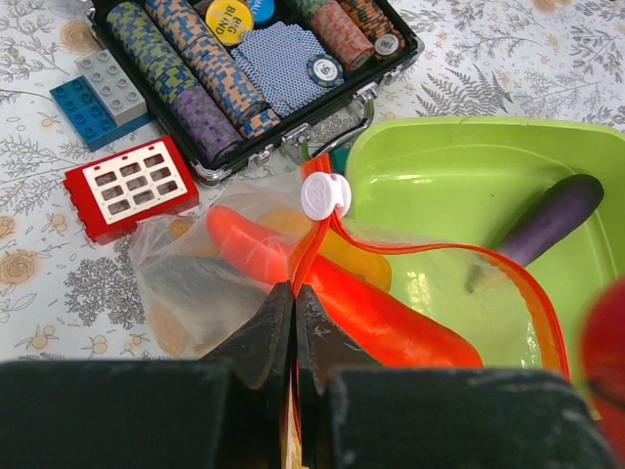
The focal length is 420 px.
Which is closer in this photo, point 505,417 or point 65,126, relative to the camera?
point 505,417

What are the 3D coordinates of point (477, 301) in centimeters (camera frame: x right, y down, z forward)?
(17.4, 7.1, 44.9)

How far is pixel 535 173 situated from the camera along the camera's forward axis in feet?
1.644

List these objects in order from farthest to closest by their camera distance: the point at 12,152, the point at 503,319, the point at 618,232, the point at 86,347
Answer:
the point at 618,232, the point at 503,319, the point at 12,152, the point at 86,347

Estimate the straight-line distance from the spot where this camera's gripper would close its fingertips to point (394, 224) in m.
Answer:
0.315

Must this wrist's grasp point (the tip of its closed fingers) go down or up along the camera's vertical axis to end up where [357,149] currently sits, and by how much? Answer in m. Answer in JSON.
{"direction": "up", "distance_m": 0.094}

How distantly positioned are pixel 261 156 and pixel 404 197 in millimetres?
165

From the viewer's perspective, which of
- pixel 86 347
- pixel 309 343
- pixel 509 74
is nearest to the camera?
pixel 309 343

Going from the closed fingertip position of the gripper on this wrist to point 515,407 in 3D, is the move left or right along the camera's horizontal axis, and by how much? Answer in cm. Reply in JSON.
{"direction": "right", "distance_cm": 2.2}

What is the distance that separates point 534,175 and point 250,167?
0.334m

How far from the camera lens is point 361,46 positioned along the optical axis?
17.57 inches

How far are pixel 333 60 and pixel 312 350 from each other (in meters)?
0.426

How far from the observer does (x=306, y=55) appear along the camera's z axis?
449 millimetres

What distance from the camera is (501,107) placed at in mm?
536

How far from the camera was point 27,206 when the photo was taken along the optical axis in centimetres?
36.4

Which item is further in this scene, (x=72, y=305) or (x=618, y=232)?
(x=618, y=232)

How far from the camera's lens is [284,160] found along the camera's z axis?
43.9 cm

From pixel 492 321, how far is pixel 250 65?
0.368 meters

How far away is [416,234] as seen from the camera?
45.2cm

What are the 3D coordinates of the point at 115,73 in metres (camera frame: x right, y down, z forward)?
(-0.180, -0.146, 0.376)

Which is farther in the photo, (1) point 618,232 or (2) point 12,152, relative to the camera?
(1) point 618,232

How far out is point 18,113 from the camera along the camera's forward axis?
383 mm

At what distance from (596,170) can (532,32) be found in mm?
229

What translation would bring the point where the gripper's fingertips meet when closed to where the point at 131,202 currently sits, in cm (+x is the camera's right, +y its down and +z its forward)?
(-14.9, -4.8, 20.6)

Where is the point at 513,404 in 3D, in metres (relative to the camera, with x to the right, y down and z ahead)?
(0.015, 0.013, 0.032)

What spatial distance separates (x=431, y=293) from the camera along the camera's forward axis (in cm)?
43.8

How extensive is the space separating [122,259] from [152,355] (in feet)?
0.295
